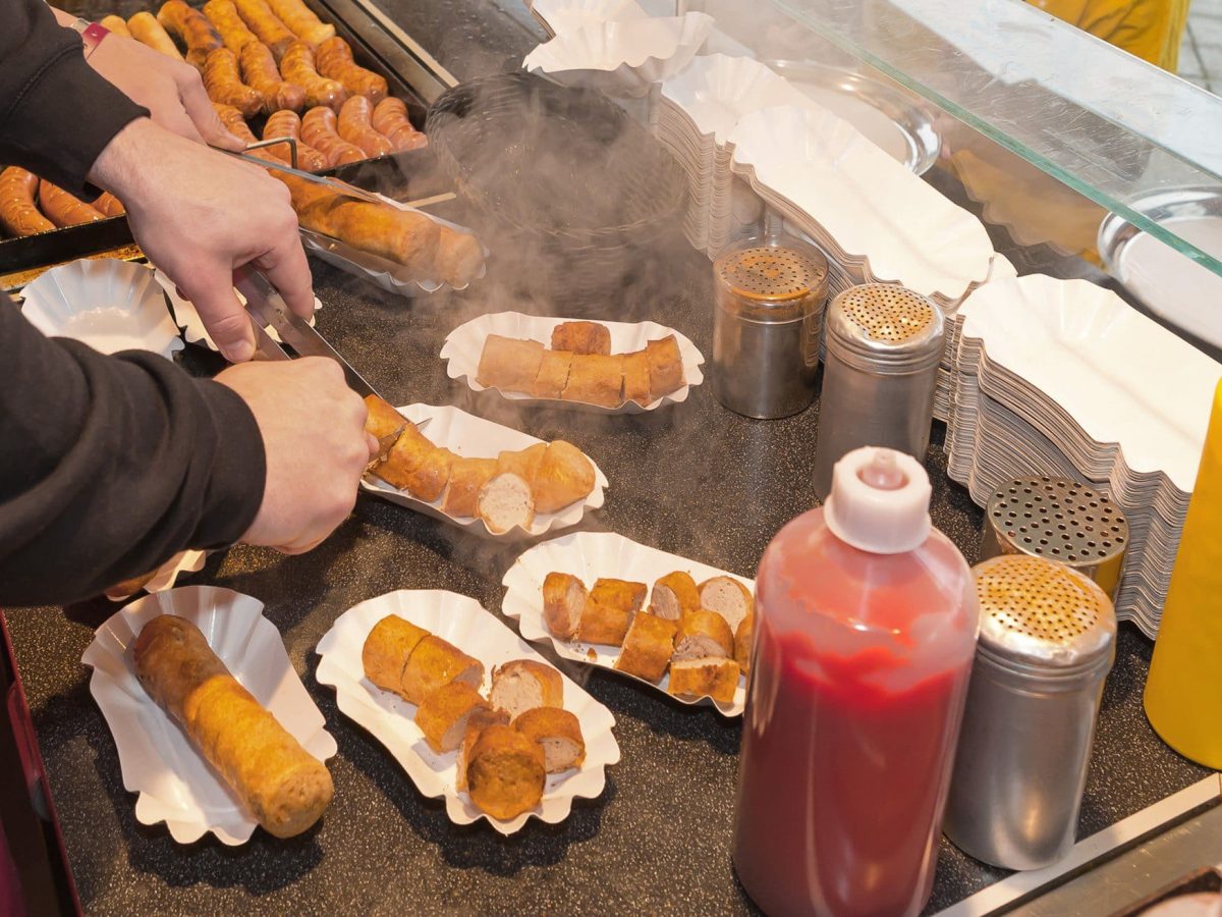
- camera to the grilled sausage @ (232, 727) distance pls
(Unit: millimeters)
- around 906 mm
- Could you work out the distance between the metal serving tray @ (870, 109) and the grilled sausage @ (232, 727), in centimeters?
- around 71.9 cm
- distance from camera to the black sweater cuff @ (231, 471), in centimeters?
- around 84.0 cm
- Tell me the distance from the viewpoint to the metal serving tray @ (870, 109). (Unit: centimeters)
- around 134.0 cm
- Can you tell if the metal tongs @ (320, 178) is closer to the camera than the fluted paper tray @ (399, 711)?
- nope
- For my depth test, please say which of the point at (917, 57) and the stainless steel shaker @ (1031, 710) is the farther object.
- the point at (917, 57)
